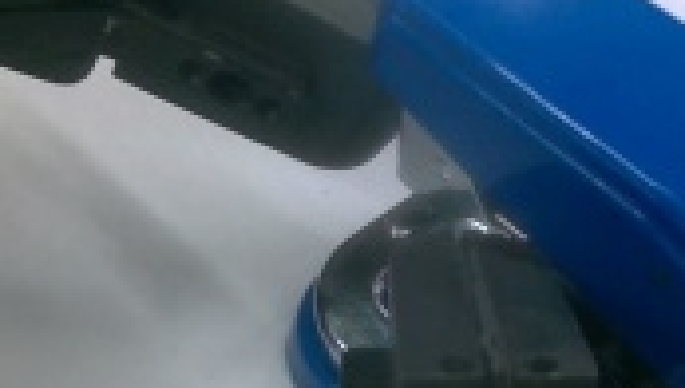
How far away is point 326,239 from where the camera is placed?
0.149 meters

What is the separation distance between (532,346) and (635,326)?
0.015 meters

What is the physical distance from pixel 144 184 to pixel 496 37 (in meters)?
0.089

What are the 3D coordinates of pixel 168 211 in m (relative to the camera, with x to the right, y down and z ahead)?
(-0.031, 0.003, 0.155)

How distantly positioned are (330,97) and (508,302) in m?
0.044

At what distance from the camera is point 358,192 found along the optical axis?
0.510 ft

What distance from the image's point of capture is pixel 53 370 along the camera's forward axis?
0.134 meters

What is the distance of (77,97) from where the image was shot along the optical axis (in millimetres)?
178

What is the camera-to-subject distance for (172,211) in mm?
155

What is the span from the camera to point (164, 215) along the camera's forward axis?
0.507ft

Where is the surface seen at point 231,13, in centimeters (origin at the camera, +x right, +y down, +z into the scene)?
(-1.3, -2.1, 10.4)

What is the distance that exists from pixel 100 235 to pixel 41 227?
0.037 feet

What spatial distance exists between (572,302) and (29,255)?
0.102 m

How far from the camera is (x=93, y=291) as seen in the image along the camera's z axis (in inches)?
5.66

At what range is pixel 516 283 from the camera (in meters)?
0.081

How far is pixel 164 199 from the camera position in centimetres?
15.8

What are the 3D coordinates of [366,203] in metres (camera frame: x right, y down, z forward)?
(0.004, 0.002, 0.153)
